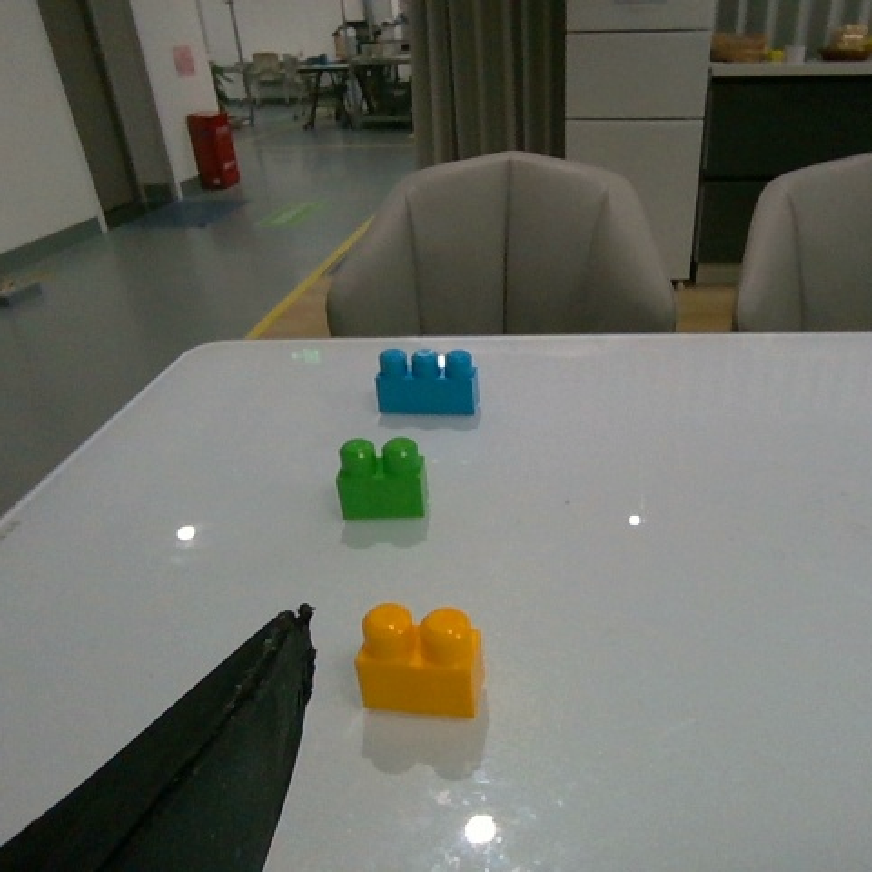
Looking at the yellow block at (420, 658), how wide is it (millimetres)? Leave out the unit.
65

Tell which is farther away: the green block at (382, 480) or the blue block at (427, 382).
blue block

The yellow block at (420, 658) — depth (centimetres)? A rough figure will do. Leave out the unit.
38

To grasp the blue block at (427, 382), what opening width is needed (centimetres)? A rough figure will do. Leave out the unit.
6

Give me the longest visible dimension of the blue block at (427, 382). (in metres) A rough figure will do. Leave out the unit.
0.10

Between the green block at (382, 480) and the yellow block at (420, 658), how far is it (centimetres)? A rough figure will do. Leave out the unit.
19

